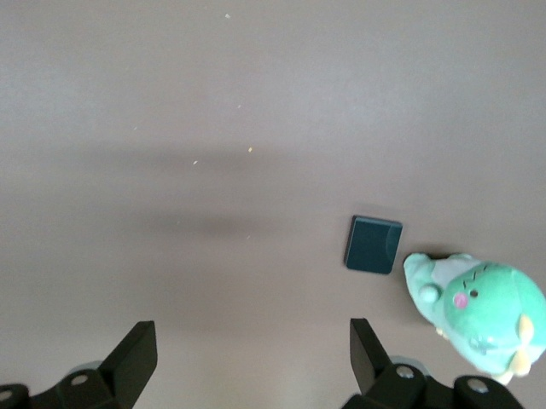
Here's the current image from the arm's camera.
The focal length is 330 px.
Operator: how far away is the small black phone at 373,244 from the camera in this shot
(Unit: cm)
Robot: 49.5cm.
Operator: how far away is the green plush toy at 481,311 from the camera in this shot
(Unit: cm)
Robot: 34.7cm.
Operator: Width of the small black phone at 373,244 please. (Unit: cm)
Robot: 7.7cm.
